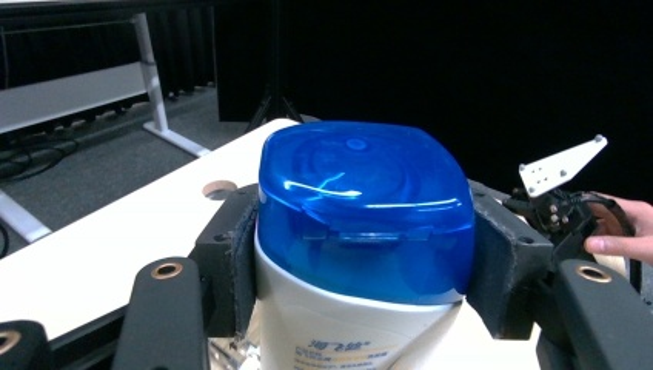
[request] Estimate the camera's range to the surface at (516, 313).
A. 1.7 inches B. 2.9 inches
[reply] B
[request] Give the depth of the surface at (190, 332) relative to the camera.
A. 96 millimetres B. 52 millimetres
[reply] B
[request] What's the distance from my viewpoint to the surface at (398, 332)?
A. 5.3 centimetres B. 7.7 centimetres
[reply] B
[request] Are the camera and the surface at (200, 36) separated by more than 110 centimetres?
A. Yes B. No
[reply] A
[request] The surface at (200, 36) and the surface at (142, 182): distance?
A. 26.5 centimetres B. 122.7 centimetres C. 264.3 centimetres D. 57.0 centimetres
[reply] B
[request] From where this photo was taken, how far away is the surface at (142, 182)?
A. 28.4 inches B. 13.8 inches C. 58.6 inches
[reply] C
